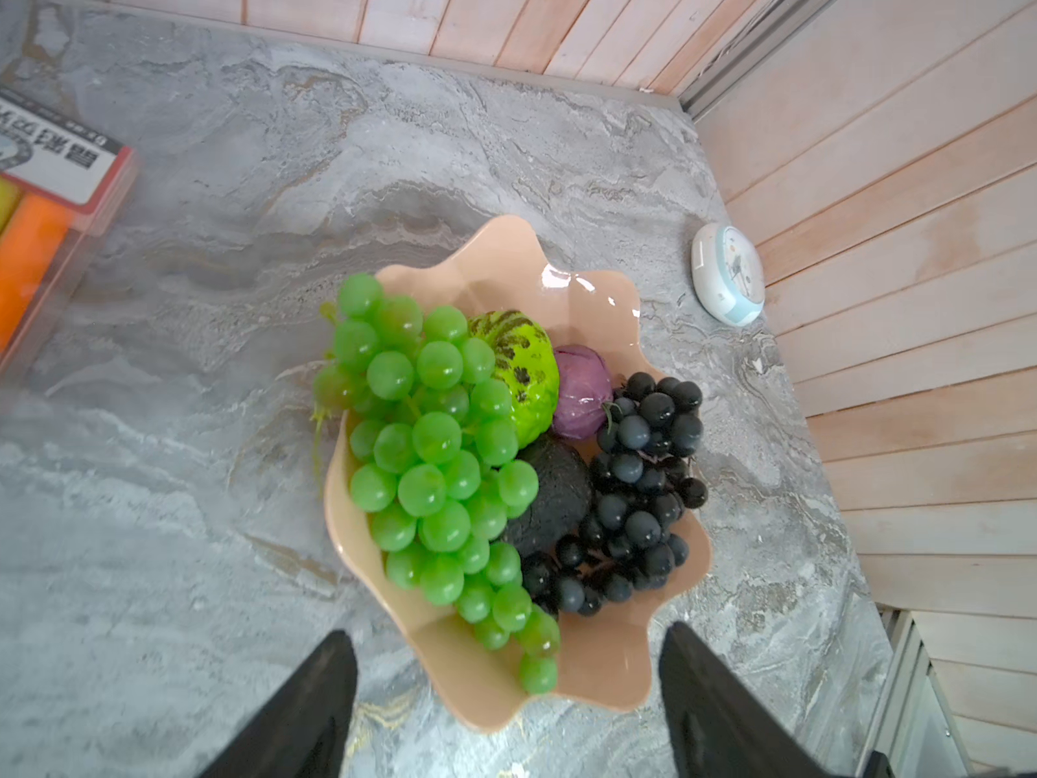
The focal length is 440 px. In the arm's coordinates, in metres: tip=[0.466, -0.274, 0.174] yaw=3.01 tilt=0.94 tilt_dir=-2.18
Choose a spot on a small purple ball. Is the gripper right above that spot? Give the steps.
Small purple ball: at (582, 390)
Where the gripper would land: (337, 603)
Error right in the image ≈ 0.114 m
Error up in the image ≈ 0.107 m
Image right, in the arm's axes = (cos(yaw), sin(yaw)) = (cos(3.01), sin(3.01)) = (-0.991, 0.131)
Image up, in the arm's axes = (-sin(yaw), cos(yaw)) = (-0.131, -0.991)
Move = error right × image right + error up × image up = 0.114 × (-0.991, 0.131) + 0.107 × (-0.131, -0.991) = (-0.127, -0.091) m
Goal = tip + move = (0.466, -0.274) + (-0.127, -0.091) = (0.339, -0.365) m
Distance to move = √((-0.127)² + (-0.091)²) = 0.156 m
Lined up (within 0.02 m)? 0.156 ≥ 0.02, so no
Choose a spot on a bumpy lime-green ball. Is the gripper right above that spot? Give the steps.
Bumpy lime-green ball: at (521, 364)
Where the gripper would land: (337, 603)
Error right in the image ≈ 0.056 m
Error up in the image ≈ 0.103 m
Image right, in the arm's axes = (cos(yaw), sin(yaw)) = (cos(3.01), sin(3.01)) = (-0.991, 0.131)
Image up, in the arm's axes = (-sin(yaw), cos(yaw)) = (-0.131, -0.991)
Move = error right × image right + error up × image up = 0.056 × (-0.991, 0.131) + 0.103 × (-0.131, -0.991) = (-0.069, -0.095) m
Goal = tip + move = (0.466, -0.274) + (-0.069, -0.095) = (0.397, -0.369) m
Distance to move = √((-0.069)² + (-0.095)²) = 0.117 m
Lined up (within 0.02 m)? 0.117 ≥ 0.02, so no
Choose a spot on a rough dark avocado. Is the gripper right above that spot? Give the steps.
Rough dark avocado: at (553, 497)
Where the gripper would land: (337, 603)
Error right in the image ≈ 0.095 m
Error up in the image ≈ 0.048 m
Image right, in the arm's axes = (cos(yaw), sin(yaw)) = (cos(3.01), sin(3.01)) = (-0.991, 0.131)
Image up, in the arm's axes = (-sin(yaw), cos(yaw)) = (-0.131, -0.991)
Move = error right × image right + error up × image up = 0.095 × (-0.991, 0.131) + 0.048 × (-0.131, -0.991) = (-0.100, -0.035) m
Goal = tip + move = (0.466, -0.274) + (-0.100, -0.035) = (0.366, -0.309) m
Distance to move = √((-0.100)² + (-0.035)²) = 0.106 m
Lined up (within 0.02 m)? 0.106 ≥ 0.02, so no
